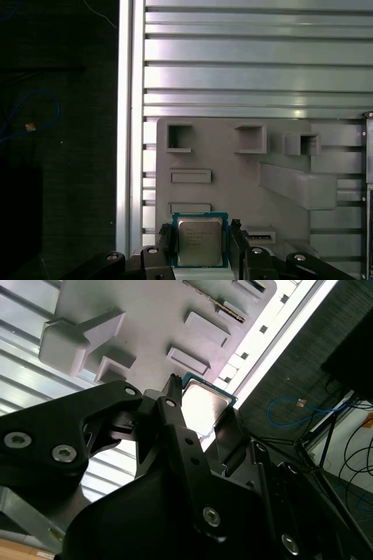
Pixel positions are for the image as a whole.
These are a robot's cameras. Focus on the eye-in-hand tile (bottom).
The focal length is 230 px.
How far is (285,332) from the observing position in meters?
0.294

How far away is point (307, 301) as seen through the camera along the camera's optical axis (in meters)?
0.276

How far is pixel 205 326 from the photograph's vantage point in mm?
277

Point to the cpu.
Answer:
(203, 404)

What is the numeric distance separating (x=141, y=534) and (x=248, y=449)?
0.265 feet

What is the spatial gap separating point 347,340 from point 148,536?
53.82 inches

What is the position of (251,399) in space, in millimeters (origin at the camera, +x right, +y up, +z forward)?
(369, 102, 1297)

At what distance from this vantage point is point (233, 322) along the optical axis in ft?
0.920

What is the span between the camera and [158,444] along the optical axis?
3.97 inches

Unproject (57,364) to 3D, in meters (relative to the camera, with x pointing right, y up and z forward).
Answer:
(-0.094, 0.039, 0.168)

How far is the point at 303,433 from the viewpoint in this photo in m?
1.287

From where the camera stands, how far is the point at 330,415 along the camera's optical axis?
1.062m

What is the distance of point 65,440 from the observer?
0.235 feet

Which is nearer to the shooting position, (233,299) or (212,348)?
(233,299)

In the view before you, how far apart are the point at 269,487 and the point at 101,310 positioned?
10.95 inches

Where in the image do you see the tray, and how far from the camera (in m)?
[151, 321], 0.283 m

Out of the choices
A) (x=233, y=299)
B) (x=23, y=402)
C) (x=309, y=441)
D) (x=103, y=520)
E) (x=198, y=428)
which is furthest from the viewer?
(x=309, y=441)

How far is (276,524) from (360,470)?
1670mm

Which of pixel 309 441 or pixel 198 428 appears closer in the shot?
pixel 198 428
